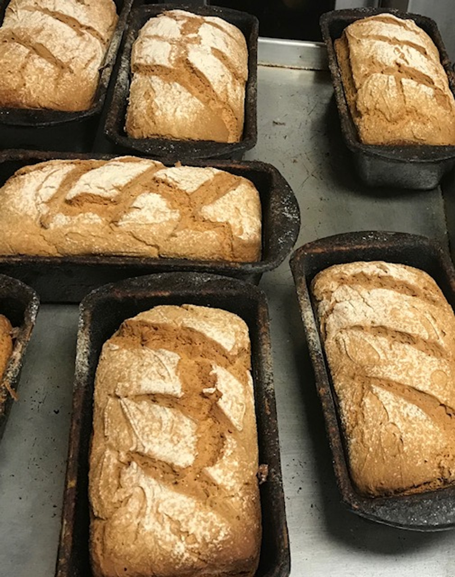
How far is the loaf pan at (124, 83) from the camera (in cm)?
53.8
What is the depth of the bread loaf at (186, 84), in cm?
53.2
